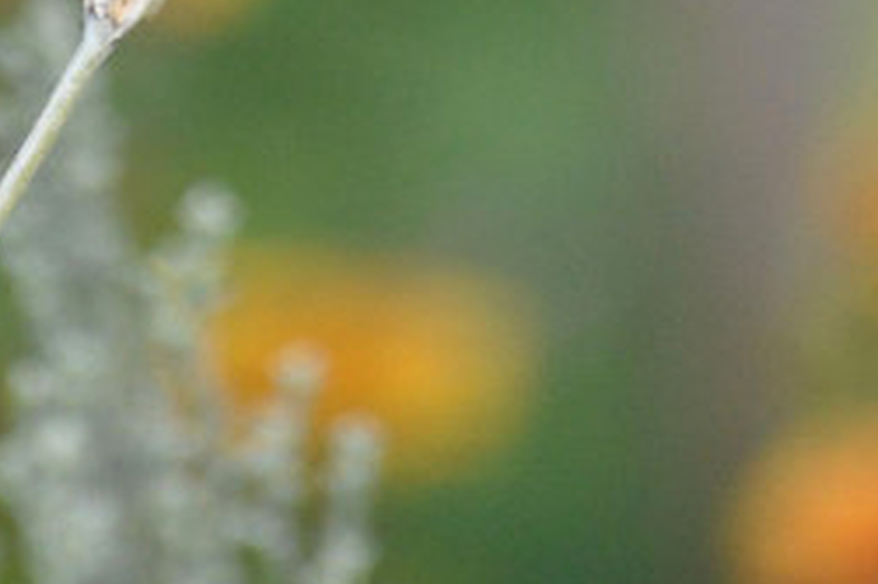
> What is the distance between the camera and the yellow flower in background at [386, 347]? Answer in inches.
33.5 in.
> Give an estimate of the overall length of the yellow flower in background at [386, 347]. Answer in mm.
55 mm.
